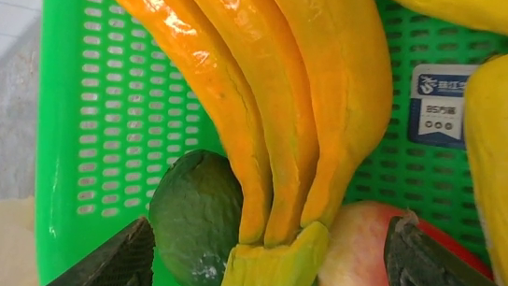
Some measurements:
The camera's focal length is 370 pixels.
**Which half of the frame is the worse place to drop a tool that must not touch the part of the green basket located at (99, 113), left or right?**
left

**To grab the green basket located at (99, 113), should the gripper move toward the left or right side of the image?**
left

